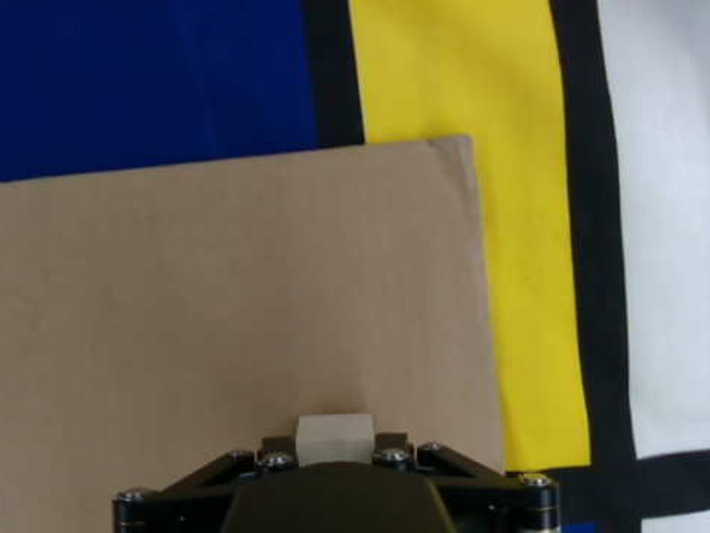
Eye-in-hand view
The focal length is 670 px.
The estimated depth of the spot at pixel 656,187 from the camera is 28.5 centimeters.
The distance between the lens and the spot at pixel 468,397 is 28.7 centimeters.
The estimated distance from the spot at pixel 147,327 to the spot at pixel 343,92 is 13.0 centimeters.
